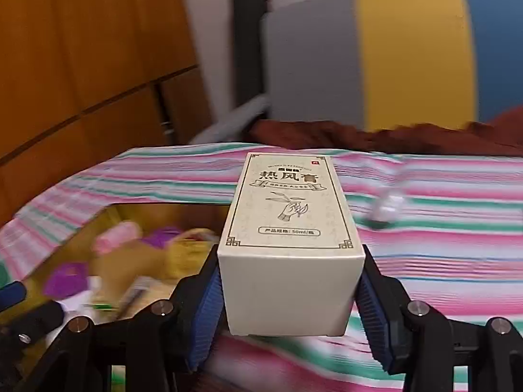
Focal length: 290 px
1. Width of the cream rectangular carton at x=291, y=256 please.
A: 5 centimetres
B: 11 centimetres
C: 2 centimetres
D: 1 centimetre
A: 5 centimetres
